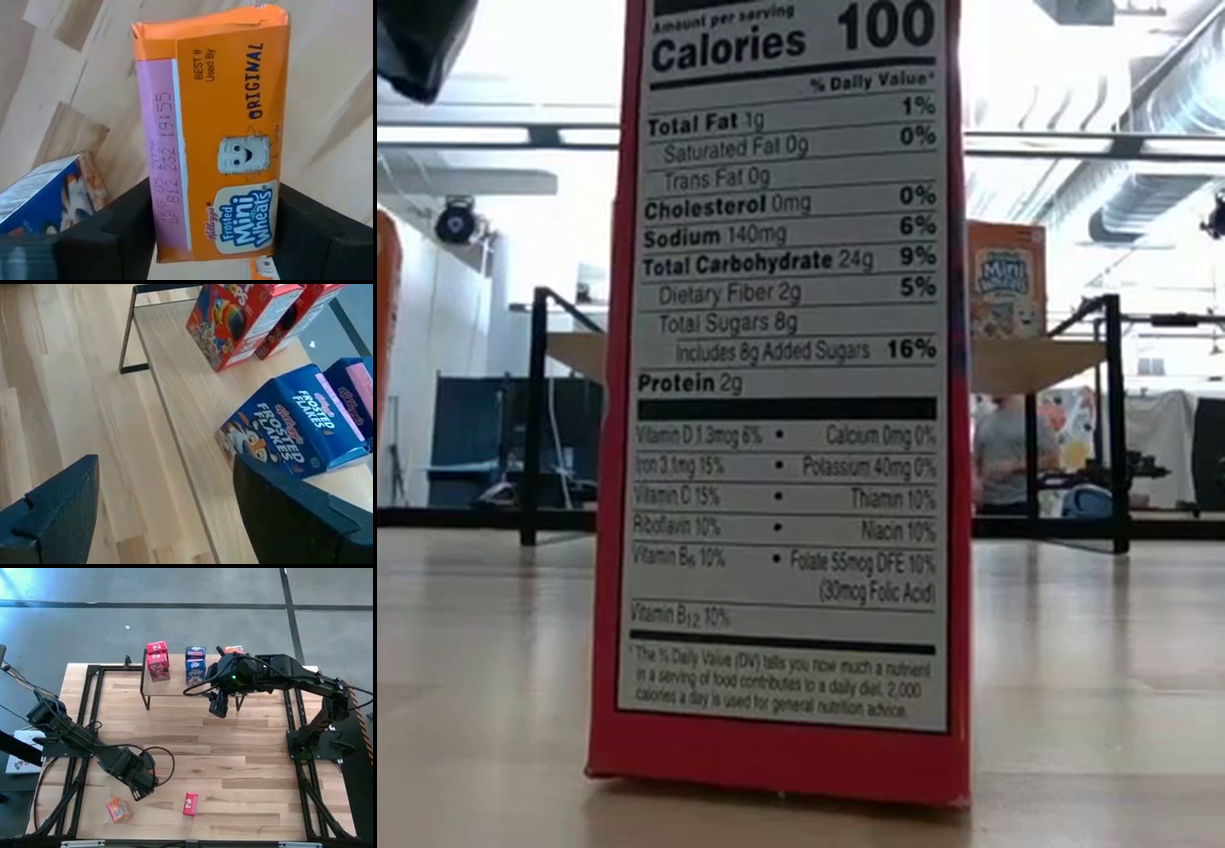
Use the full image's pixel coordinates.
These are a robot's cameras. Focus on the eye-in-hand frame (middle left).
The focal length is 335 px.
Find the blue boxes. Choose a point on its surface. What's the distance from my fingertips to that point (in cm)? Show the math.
Where the fingertips would meet: pixel (172, 466), depth ≈ 10.9 cm
Blue boxes: pixel (329, 420), depth ≈ 22.4 cm
Ahead = object depth - fingertip depth = 22.4 - 10.9 = 11.5 cm
Right of the fingertips ≈ 11.7 cm
Down from the fingertips ≈ -1.1 cm
Straight-line distance = sqrt(ahead^2 + right^2 + down^2) = sqrt(11.5^2 + 11.7^2 + (-1.1)^2) = 16.4 cm
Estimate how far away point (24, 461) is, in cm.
45.3
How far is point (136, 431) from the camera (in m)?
0.495
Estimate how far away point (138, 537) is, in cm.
43.4
